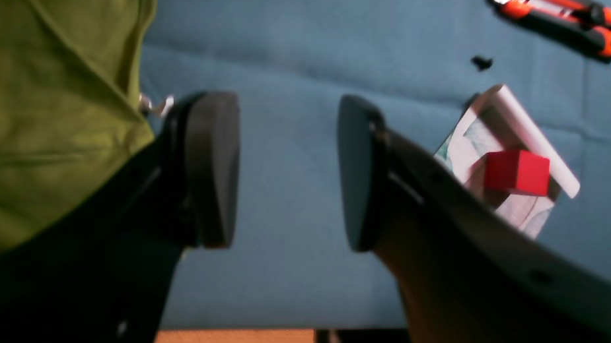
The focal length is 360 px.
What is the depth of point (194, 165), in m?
0.08
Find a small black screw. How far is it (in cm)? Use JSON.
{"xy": [483, 62], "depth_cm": 29.8}
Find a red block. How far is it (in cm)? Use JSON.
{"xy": [514, 167], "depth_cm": 26.5}
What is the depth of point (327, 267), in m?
0.24
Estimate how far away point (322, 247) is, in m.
0.24
